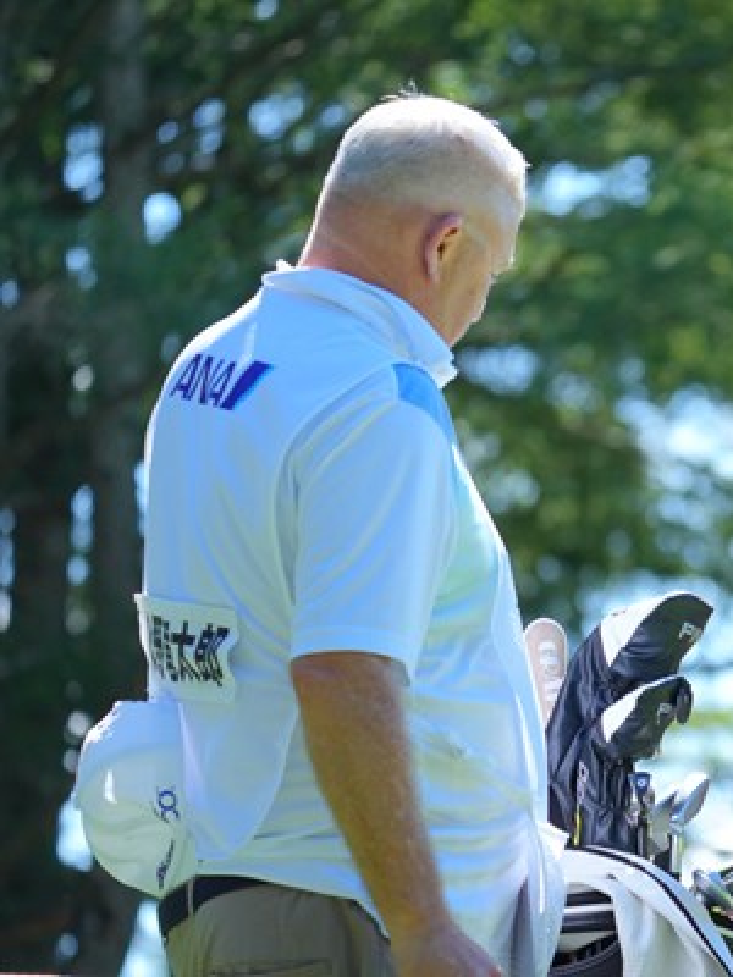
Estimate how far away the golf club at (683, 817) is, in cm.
758.2
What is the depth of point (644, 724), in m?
7.453
